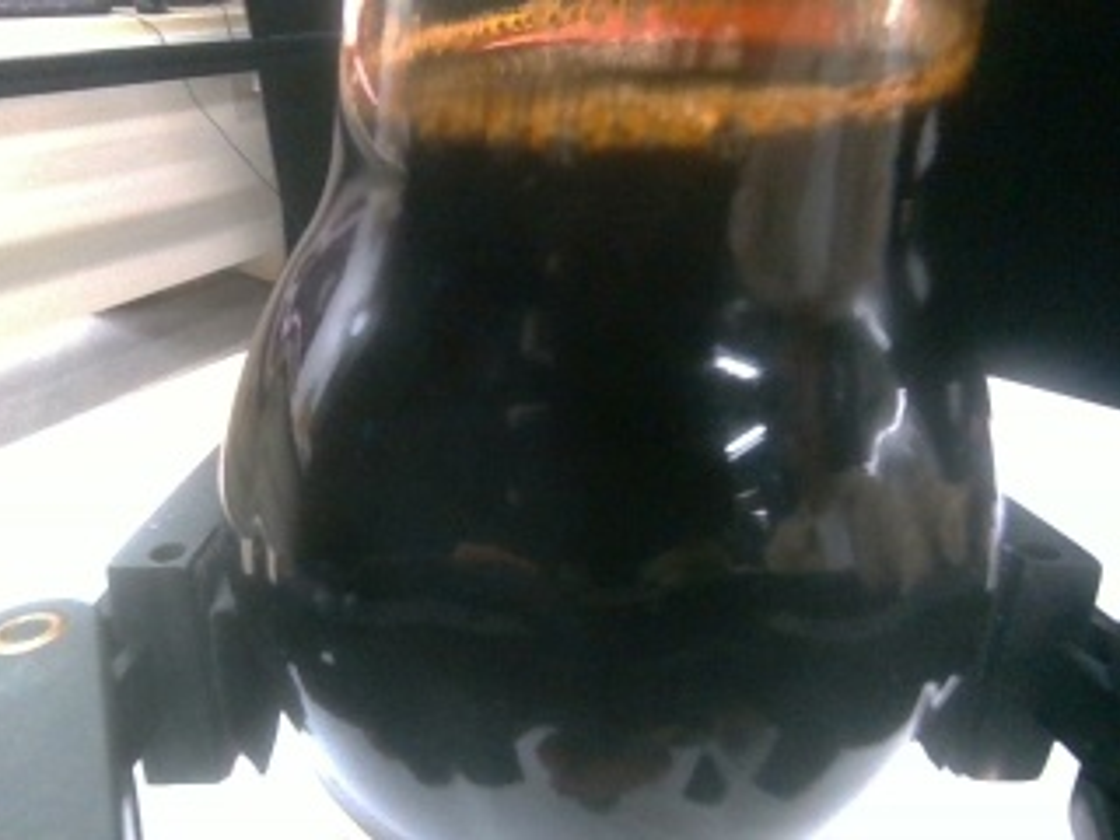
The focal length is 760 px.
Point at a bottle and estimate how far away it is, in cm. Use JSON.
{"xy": [610, 481], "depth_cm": 5.9}
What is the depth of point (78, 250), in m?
1.385
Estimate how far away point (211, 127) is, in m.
1.496
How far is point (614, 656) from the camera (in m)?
0.062
